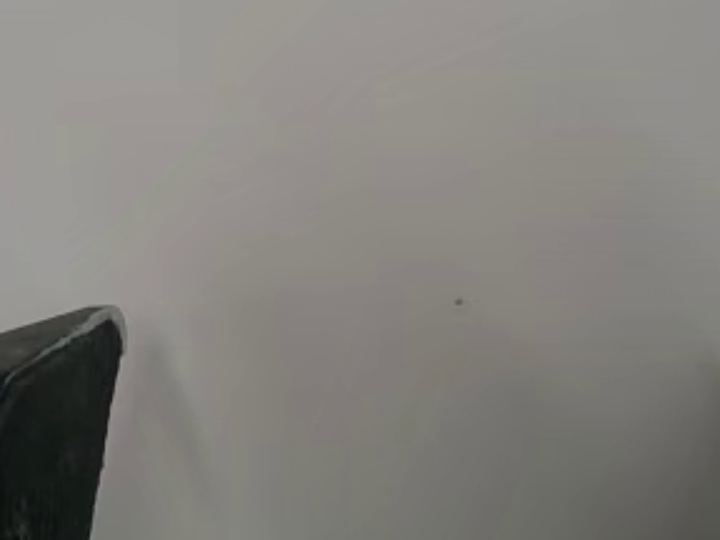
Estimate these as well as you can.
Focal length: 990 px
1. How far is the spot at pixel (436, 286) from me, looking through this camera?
Approximately 11.3 centimetres
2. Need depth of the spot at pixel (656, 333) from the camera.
Approximately 11.1 centimetres
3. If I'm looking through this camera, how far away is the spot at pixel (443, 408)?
Approximately 10.9 centimetres
